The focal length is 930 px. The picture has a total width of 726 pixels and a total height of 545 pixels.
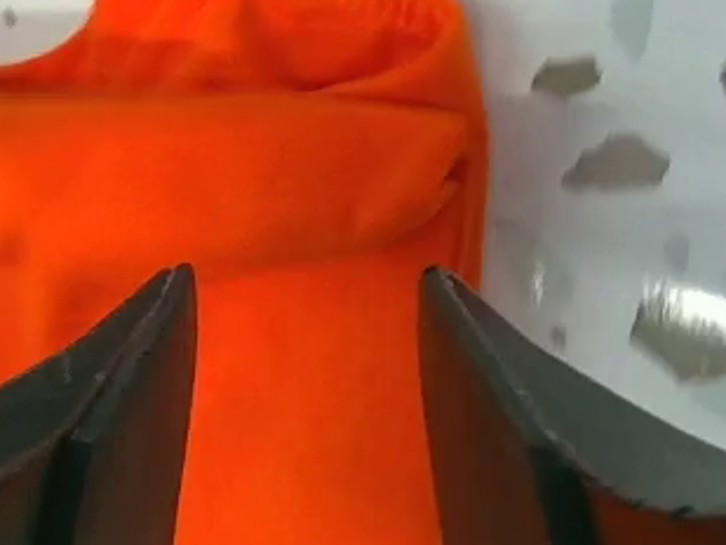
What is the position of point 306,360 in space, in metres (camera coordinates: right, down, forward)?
(-0.013, 0.020, 0.212)

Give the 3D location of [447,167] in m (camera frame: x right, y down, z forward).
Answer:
(0.017, -0.021, 0.183)

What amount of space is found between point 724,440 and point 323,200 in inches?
3.77

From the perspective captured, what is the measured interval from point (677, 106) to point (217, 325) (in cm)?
11.1

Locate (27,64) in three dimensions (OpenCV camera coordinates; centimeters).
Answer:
(-8.7, -5.4, 23.2)

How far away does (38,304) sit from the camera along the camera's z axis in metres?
0.24

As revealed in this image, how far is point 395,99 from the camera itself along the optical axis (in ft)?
0.60

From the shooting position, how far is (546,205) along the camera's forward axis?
19.7 centimetres

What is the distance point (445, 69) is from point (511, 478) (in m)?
0.12

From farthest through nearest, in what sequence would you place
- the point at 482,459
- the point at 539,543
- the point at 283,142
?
the point at 283,142
the point at 482,459
the point at 539,543

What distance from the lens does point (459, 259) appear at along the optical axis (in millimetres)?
196

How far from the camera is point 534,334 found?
0.21 meters

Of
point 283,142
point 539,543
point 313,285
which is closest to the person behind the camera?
point 539,543

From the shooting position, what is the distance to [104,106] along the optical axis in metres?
0.20

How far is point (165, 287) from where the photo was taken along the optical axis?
0.13 meters

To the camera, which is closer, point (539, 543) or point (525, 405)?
point (539, 543)

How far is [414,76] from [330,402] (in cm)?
7.7

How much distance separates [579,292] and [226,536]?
0.339 feet

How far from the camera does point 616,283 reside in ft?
0.64

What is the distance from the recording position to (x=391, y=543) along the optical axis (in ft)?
0.69

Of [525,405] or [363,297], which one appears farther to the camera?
[363,297]

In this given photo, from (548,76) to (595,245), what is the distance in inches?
1.44

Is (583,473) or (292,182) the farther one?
(292,182)
